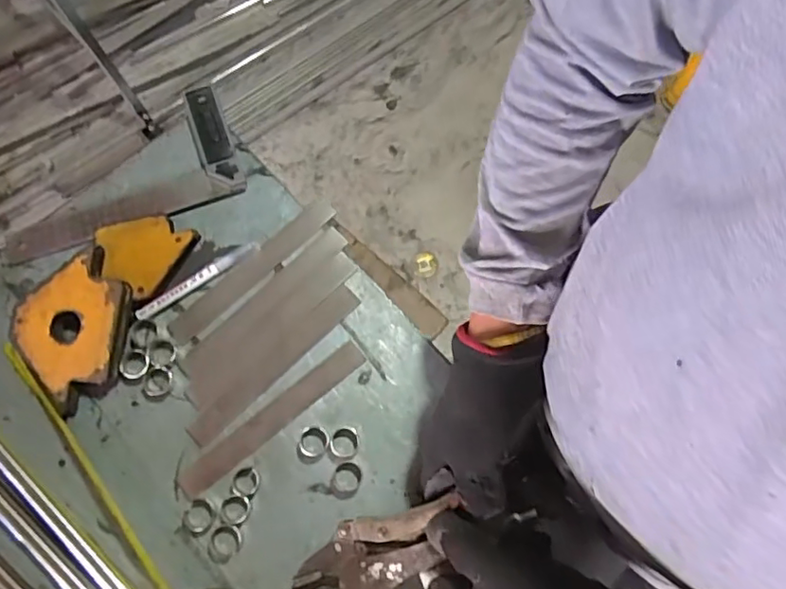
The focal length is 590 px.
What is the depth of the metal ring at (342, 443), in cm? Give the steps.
Edges: (344, 426), (344, 460)
Actual size: about 3.0 cm
Size in pixels = 460 - 426 = 34 px
Distance from the camera = focal length * actual size / size in pixels = 590 * 3.0 / 34 = 52.1 cm
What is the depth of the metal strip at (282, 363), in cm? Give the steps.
Edges: (193, 439), (351, 292)
Actual size: about 19.9 cm
Size in pixels = sqrt((351 - 193)^2 + (439 - 292)^2) = 216 px
Distance from the camera = focal length * actual size / size in pixels = 590 * 19.9 / 216 = 54.4 cm
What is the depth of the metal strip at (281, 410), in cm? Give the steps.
Edges: (181, 489), (361, 351)
Actual size: about 20.3 cm
Size in pixels = sqrt((361 - 181)^2 + (489 - 351)^2) = 227 px
Distance from the camera = focal length * actual size / size in pixels = 590 * 20.3 / 227 = 52.8 cm
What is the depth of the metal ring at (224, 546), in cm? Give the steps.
Edges: (224, 525), (224, 563)
Actual size: about 3.2 cm
Size in pixels = 563 - 525 = 38 px
Distance from the camera = focal length * actual size / size in pixels = 590 * 3.2 / 38 = 49.7 cm
